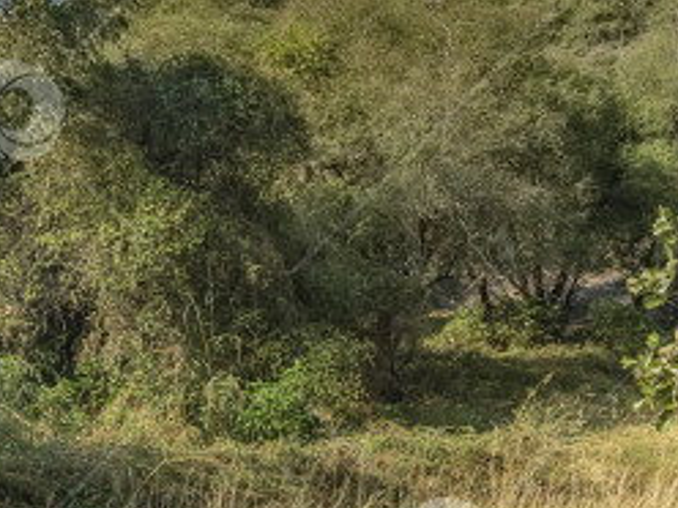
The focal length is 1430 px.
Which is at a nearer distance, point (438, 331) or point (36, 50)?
point (36, 50)

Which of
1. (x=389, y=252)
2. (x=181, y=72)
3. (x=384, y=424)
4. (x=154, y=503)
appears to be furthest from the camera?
(x=389, y=252)

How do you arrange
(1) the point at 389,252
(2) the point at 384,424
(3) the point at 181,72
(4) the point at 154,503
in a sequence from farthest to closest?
(1) the point at 389,252, (3) the point at 181,72, (2) the point at 384,424, (4) the point at 154,503

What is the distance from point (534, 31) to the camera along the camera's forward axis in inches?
998

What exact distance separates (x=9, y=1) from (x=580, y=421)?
7900 mm

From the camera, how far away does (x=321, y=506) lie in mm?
10578

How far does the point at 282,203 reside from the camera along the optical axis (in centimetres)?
1907

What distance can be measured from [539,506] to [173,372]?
7.03 meters

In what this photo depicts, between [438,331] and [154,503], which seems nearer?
[154,503]

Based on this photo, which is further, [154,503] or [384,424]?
[384,424]

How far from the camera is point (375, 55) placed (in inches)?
963

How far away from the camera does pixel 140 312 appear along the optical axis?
52.4 ft

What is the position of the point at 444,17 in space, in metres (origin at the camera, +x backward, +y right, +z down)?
(-25.15, 1.85, -4.05)

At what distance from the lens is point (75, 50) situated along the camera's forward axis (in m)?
17.1

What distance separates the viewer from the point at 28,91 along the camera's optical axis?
16.9 meters

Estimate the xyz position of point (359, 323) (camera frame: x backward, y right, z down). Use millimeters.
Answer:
(-18527, 277, 892)

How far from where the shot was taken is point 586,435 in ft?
45.4

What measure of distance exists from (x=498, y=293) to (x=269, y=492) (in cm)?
1731

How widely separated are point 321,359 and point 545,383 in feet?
11.8

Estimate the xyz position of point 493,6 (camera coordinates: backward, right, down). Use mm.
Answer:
(-25467, 2730, -4325)

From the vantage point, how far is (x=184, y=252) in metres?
16.3

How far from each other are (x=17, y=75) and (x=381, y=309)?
208 inches

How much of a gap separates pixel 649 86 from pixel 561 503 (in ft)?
58.6
